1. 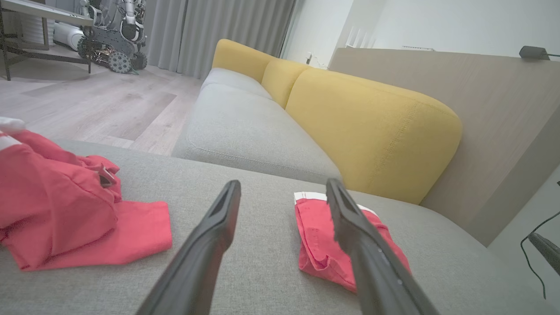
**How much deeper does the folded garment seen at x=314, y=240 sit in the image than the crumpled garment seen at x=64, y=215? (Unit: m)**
0.10

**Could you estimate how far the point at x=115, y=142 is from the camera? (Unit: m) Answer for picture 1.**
1.06

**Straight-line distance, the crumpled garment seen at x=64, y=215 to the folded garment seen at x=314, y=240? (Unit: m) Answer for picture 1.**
0.25

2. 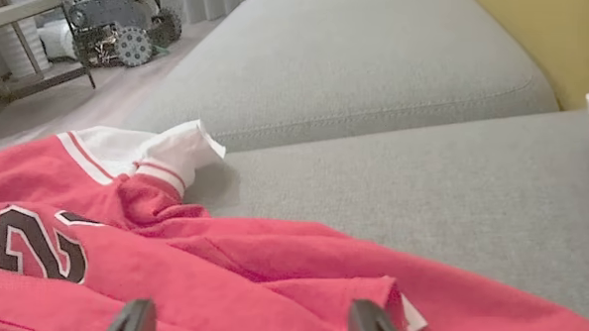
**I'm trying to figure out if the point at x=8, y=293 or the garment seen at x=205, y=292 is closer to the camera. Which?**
garment seen at x=205, y=292

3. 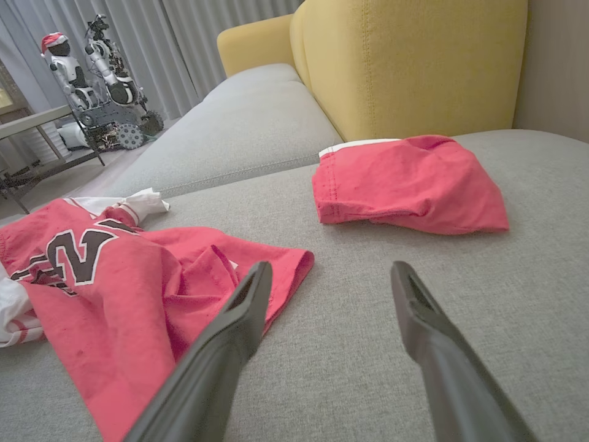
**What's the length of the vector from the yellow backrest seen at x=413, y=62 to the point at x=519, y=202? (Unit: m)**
0.35

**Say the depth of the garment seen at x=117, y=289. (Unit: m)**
0.20

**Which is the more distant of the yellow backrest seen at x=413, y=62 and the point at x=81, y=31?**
point at x=81, y=31

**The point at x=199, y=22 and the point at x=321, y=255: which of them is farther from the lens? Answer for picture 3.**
point at x=199, y=22

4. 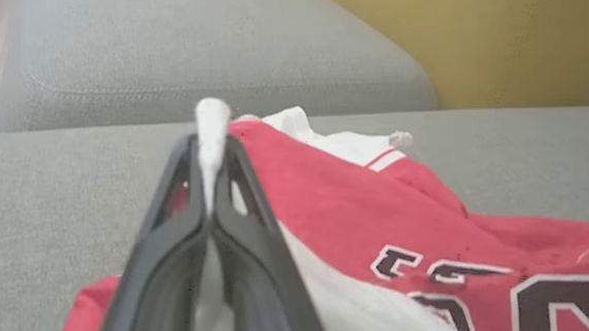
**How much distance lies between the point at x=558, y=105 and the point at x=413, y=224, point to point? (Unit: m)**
0.55

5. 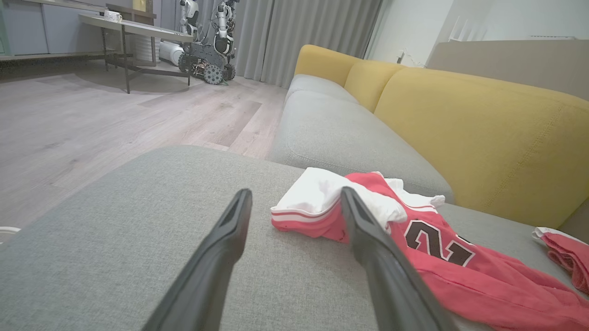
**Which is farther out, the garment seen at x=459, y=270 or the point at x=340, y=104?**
point at x=340, y=104

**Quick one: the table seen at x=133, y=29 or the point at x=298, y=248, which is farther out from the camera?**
table seen at x=133, y=29

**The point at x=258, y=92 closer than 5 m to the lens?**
Yes.

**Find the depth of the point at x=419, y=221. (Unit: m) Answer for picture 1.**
0.53

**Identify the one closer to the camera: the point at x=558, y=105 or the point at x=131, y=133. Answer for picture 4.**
point at x=131, y=133

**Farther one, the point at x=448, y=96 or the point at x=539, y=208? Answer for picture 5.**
point at x=448, y=96

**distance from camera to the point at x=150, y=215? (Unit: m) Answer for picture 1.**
0.26

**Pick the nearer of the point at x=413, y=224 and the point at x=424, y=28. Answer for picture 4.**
point at x=413, y=224

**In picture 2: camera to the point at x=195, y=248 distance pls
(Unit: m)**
0.22

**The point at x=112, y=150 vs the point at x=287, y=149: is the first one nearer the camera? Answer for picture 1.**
Yes.

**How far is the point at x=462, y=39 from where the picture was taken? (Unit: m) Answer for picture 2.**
0.68

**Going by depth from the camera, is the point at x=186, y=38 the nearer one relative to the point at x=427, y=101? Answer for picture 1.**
No.

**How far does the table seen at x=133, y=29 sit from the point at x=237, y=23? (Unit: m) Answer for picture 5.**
2.04

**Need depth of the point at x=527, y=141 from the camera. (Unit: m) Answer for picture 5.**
0.55

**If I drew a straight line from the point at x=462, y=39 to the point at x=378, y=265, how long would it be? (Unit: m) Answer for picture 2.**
0.54

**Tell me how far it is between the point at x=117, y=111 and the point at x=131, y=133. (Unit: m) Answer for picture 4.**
0.14

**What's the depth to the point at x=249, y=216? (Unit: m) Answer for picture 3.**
0.33

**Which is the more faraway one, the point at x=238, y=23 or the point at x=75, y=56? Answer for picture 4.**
point at x=238, y=23

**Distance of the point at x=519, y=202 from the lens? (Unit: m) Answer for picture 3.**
0.25

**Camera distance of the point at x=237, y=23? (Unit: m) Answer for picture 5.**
3.11

